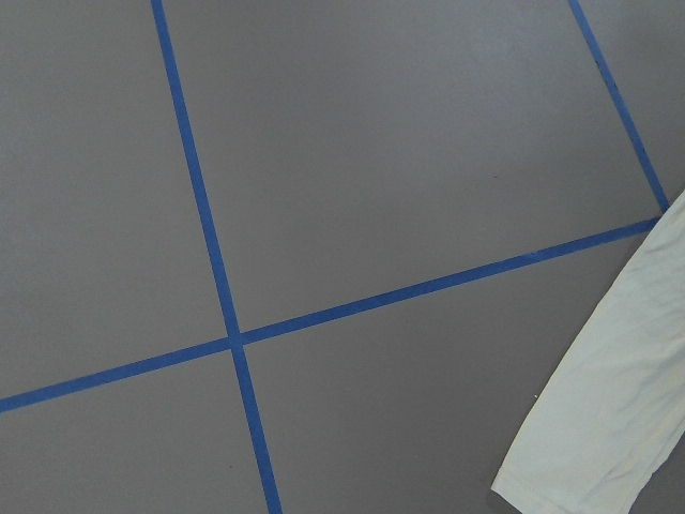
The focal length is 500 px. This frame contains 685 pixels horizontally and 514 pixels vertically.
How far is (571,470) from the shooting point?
388mm

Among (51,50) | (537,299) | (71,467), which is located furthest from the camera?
(51,50)

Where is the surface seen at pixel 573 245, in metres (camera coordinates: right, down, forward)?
(0.201, -0.012, 0.436)

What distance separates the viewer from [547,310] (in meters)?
0.42

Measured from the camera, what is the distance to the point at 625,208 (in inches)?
17.63

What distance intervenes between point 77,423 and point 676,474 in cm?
47.3

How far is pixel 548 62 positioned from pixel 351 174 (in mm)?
225

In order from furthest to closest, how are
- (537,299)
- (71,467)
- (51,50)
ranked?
1. (51,50)
2. (537,299)
3. (71,467)

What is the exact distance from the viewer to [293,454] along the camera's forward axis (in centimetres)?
38.3

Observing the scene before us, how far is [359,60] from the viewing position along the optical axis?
0.47 metres

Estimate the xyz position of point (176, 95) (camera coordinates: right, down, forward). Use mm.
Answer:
(-150, -147, 447)

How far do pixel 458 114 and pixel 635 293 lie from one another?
22.0 cm

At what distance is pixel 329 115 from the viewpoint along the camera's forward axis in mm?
452

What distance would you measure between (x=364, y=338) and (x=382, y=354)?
0.064ft

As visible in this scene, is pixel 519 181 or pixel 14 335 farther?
pixel 519 181

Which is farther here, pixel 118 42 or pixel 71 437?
pixel 118 42

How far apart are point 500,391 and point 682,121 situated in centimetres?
31.6

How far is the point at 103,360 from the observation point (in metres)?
0.39

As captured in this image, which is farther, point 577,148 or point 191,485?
point 577,148

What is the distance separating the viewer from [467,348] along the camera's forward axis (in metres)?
0.41

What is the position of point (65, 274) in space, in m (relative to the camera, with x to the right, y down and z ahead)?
(-0.226, 0.012, 0.405)

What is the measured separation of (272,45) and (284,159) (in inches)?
4.53

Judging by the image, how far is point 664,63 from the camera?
48.6 centimetres
